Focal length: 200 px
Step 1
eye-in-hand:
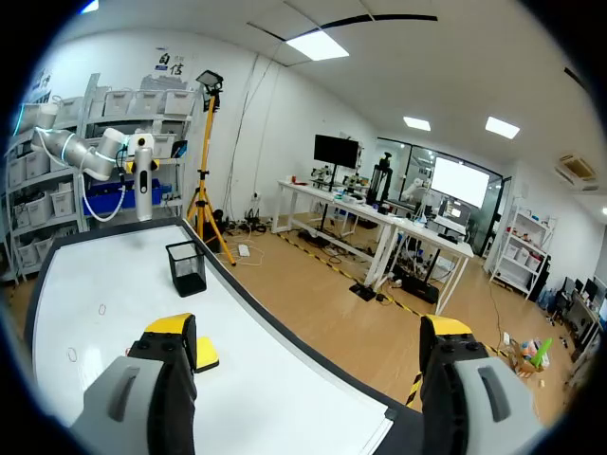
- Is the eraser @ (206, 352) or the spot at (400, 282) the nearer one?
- the eraser @ (206, 352)
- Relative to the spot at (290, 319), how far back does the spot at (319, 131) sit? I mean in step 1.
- 2.16 metres
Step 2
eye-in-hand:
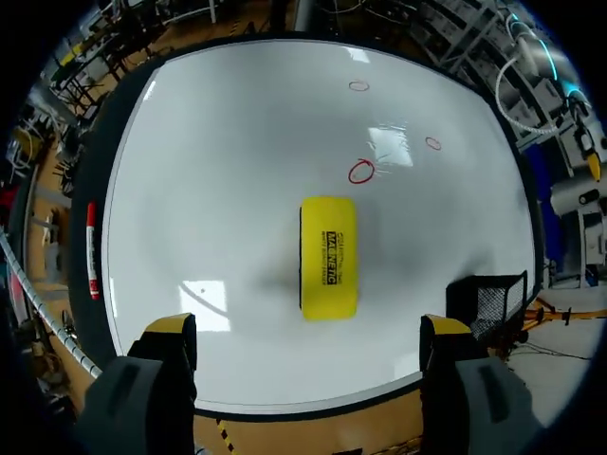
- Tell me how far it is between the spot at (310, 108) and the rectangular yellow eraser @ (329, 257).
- 0.19 metres
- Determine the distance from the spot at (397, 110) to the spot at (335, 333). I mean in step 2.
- 0.32 metres
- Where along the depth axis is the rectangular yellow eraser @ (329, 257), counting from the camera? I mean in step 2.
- 0.17 metres
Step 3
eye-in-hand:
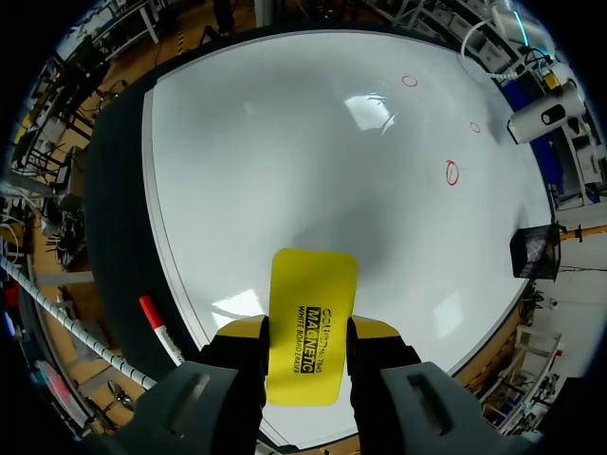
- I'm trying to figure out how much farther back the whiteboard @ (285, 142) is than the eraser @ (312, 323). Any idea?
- 0.08 metres
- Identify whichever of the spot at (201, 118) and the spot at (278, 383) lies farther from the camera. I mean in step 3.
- the spot at (201, 118)
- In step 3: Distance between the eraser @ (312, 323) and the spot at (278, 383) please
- 0.05 metres
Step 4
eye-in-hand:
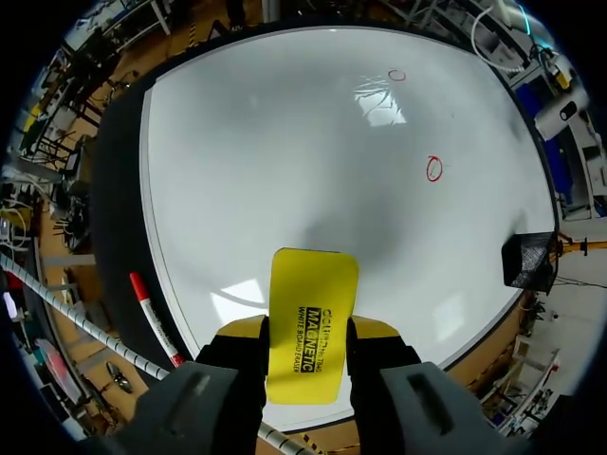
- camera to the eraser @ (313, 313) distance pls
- 0.10 metres
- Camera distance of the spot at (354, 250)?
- 0.19 metres
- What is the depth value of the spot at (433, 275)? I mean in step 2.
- 0.21 metres
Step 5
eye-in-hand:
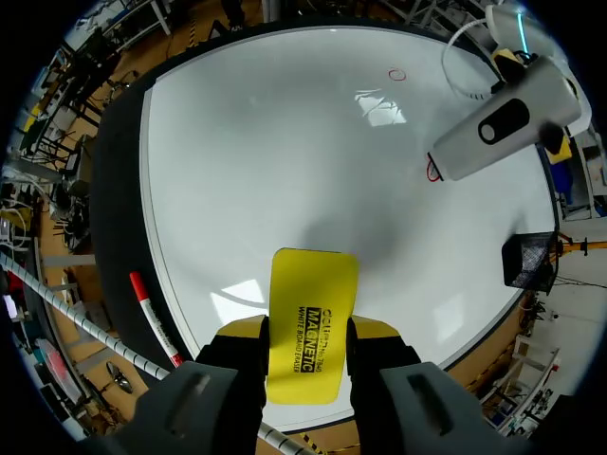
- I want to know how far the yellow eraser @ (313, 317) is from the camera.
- 0.10 metres
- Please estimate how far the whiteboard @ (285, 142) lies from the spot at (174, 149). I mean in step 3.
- 0.13 metres
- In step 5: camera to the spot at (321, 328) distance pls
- 0.10 metres
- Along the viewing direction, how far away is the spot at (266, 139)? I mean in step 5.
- 0.19 metres
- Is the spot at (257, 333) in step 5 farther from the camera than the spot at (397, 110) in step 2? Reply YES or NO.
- NO
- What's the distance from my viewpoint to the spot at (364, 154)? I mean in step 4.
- 0.20 metres
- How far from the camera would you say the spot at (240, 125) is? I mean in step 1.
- 2.36 metres
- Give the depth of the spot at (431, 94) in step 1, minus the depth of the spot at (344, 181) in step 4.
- 1.94 metres
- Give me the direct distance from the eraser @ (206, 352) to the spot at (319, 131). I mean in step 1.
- 3.94 metres
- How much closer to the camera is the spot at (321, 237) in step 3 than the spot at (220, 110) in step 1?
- 1.87 metres
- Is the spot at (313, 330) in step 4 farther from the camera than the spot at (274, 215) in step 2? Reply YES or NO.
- NO
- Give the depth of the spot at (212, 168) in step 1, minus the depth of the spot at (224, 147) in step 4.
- 2.12 metres
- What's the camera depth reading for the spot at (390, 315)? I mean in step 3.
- 0.18 metres
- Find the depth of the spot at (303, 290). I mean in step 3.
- 0.10 metres
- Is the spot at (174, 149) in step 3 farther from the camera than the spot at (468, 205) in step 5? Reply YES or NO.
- NO
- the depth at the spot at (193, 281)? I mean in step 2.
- 0.17 metres
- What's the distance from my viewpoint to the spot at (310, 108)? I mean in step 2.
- 0.22 metres
